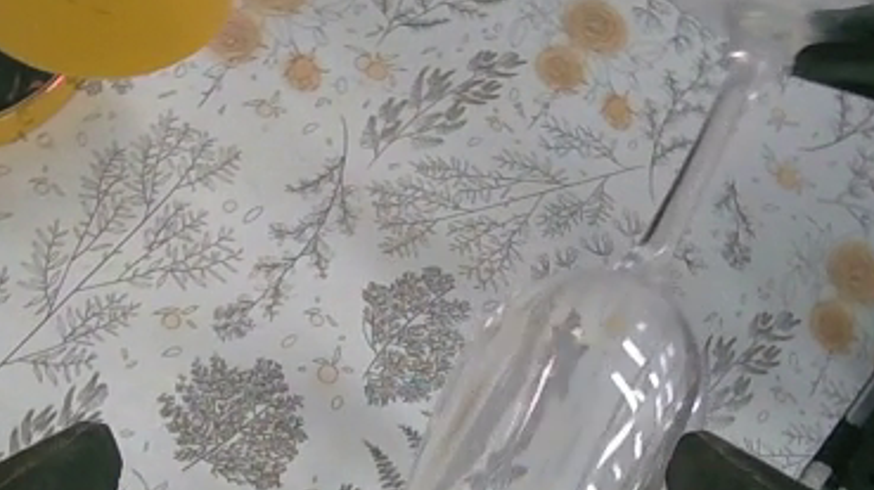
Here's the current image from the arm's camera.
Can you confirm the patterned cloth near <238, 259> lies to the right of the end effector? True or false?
false
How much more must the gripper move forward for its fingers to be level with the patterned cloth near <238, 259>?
21.2 cm
